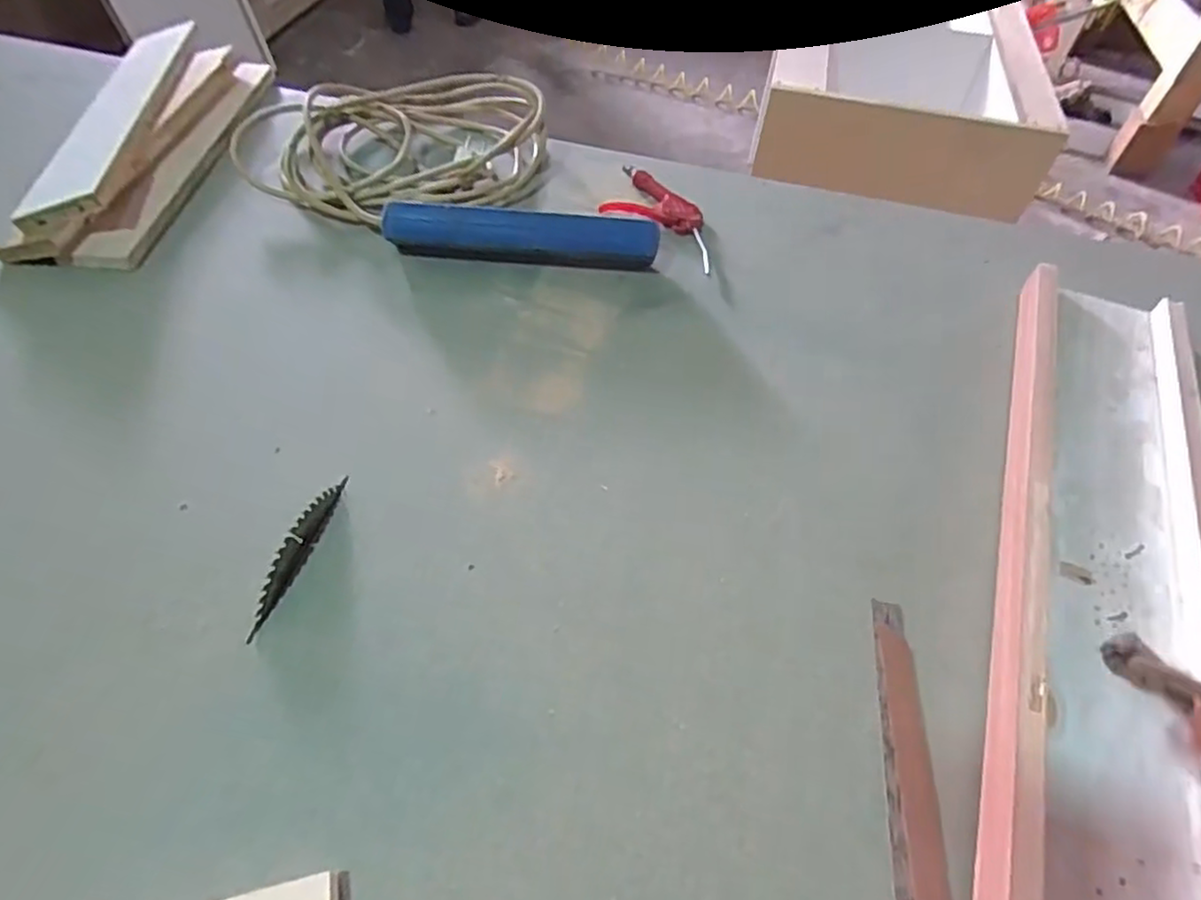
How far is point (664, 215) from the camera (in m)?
0.841
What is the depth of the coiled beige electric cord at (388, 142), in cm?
87.0
